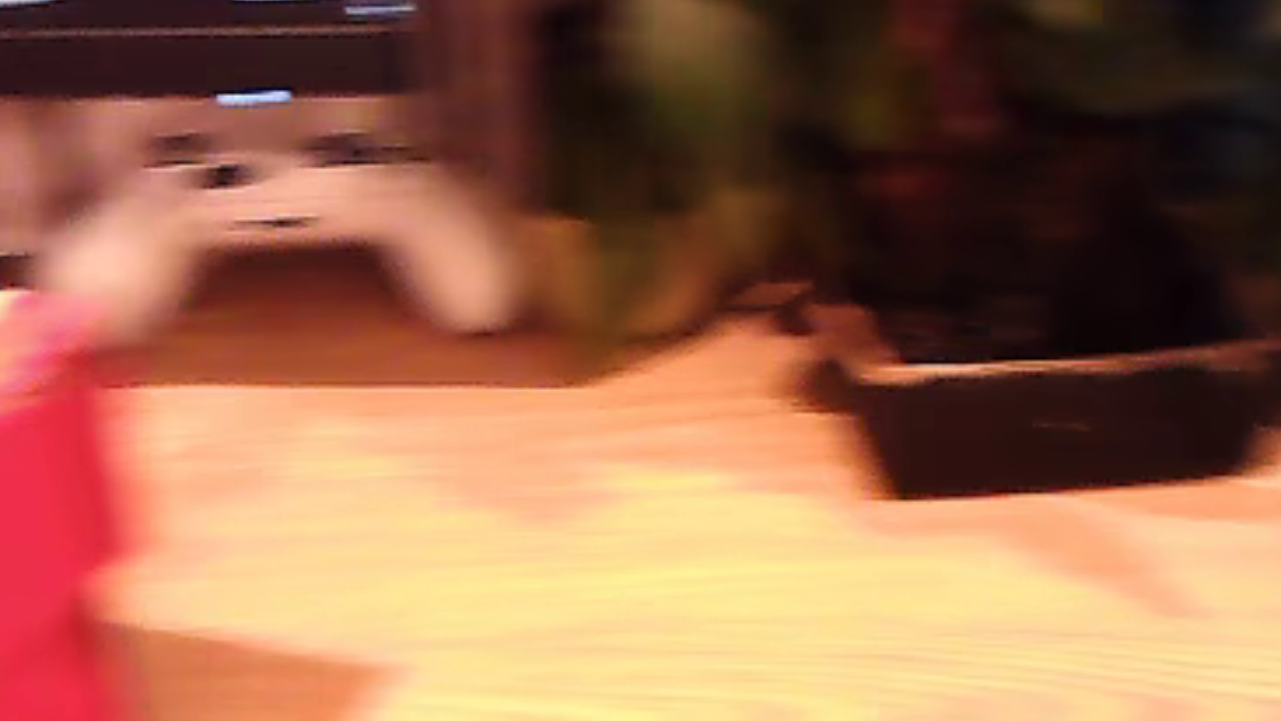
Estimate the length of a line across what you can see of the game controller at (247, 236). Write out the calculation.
Physical size: about 15.4 cm
Edge pixels: (53, 242), (500, 229)
Size in pixels = sqrt((500 - 53)^2 + (242 - 229)^2) = 447 px
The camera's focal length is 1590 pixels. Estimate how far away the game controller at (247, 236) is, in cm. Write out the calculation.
Distance = focal length * physical size / size in pixels = 1590 * 15.4 / 447 = 54.8 cm
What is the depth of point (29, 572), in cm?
29.1
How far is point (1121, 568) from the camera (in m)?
0.422
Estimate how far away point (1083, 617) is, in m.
0.403
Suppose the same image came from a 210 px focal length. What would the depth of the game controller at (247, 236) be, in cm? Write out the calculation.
Distance = focal length * physical size / size in pixels = 210 * 15.4 / 447 = 7.2 cm
